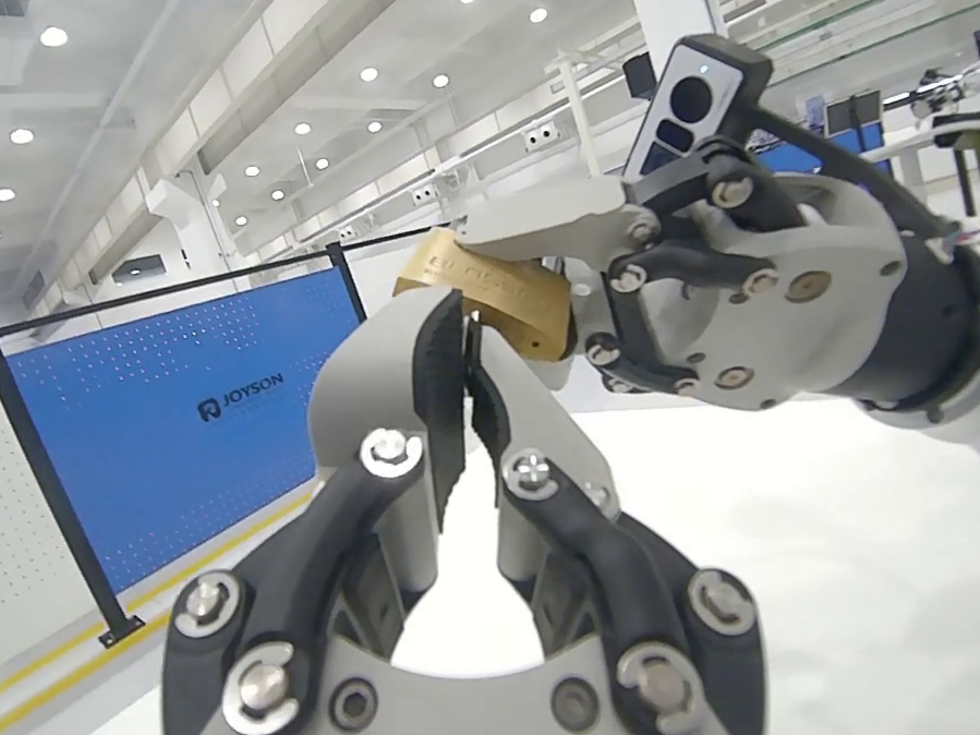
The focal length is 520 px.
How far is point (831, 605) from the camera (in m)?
0.299
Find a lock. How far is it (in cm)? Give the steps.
Position in the image: (487, 292)
Endpoints: (413, 252), (569, 328)
Span in pixels = √((569 - 413)² + (328 - 252)²) = 174 px
Real span ≈ 5.2 cm
Depth = focal length · real span / span in pixels = 520 · 5.2 / 174 = 15.5 cm
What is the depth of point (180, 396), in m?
2.066
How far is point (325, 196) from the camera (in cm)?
901.4
